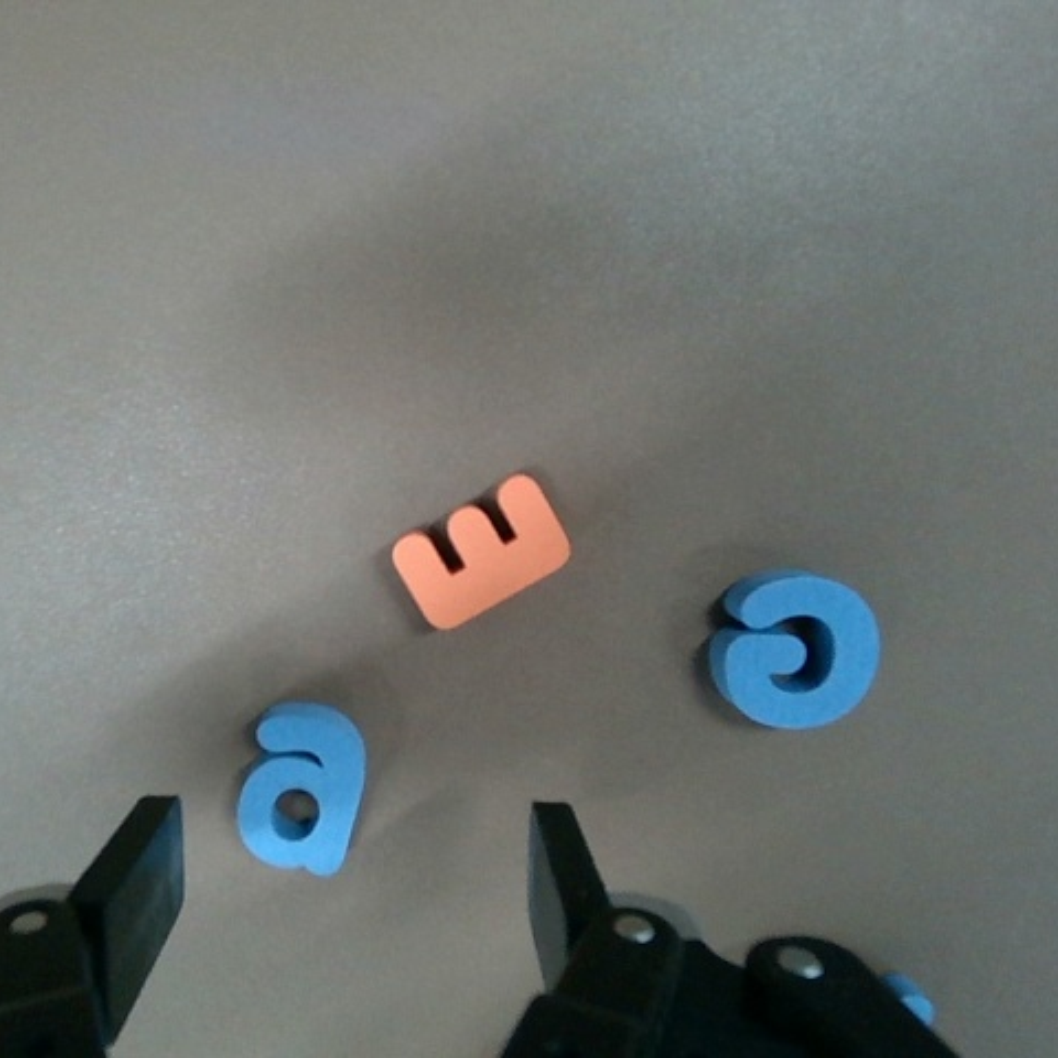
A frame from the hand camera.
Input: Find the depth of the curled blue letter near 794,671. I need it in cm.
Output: 17.8
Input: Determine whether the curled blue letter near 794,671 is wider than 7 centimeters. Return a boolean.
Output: false
